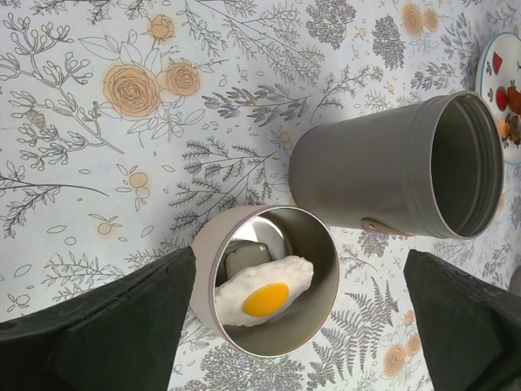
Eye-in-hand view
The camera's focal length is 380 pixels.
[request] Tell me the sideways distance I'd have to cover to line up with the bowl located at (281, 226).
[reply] Just about 0.022m left.
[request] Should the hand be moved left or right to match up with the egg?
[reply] Left.
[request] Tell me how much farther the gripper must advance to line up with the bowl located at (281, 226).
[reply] About 0.130m, forward only.
